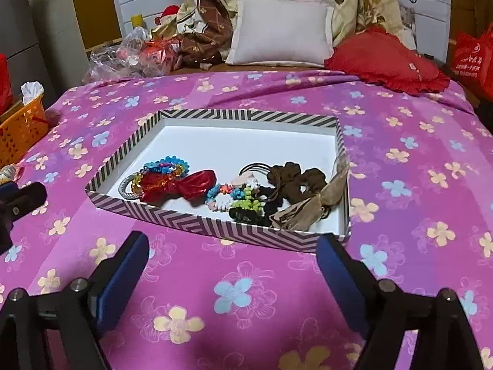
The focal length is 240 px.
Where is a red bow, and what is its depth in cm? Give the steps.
Position in the image: (156, 186)
Endpoints: (142, 187), (214, 185)
Apparent size = √((214 - 142)² + (187 - 185)²) = 72 px
Actual size ≈ 9.5 cm
Depth = focal length · actual size / apparent size = 240 · 9.5 / 72 = 31.7 cm
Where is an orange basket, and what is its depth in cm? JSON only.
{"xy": [24, 124], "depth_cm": 49.2}
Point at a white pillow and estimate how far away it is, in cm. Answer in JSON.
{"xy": [281, 31], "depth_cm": 79.5}
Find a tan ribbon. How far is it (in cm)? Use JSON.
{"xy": [308, 212], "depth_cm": 22.8}
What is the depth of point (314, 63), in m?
0.776
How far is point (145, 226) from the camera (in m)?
0.281
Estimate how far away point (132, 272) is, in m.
0.094
